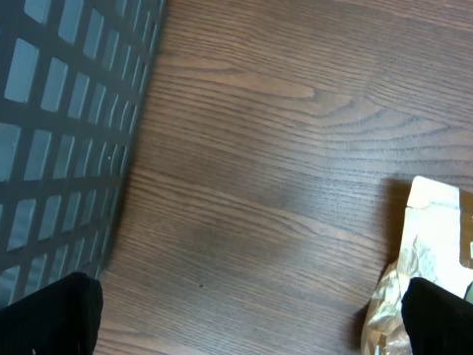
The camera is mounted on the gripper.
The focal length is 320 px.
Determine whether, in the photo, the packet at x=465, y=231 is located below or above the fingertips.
above
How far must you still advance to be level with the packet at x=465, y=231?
14.2 cm
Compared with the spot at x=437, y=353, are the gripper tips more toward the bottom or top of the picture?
top
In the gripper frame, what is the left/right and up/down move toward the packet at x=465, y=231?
right by 17.6 cm, down by 7.9 cm
